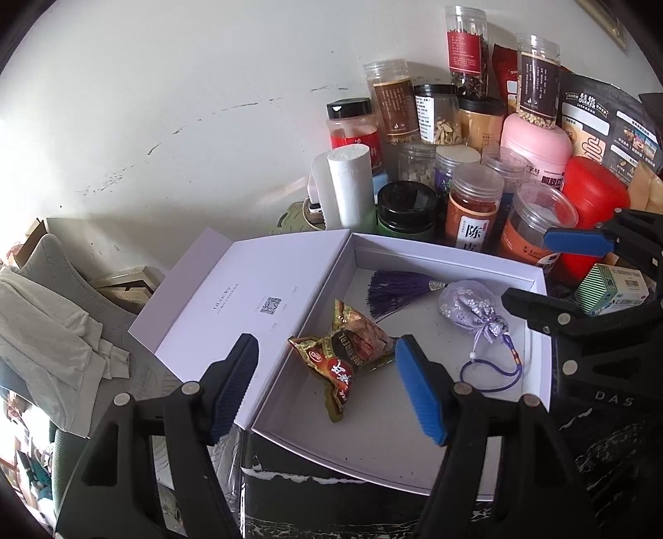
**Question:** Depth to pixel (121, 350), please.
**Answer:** 531 millimetres

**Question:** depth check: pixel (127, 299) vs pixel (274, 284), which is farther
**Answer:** pixel (127, 299)

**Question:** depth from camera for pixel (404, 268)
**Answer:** 295 millimetres

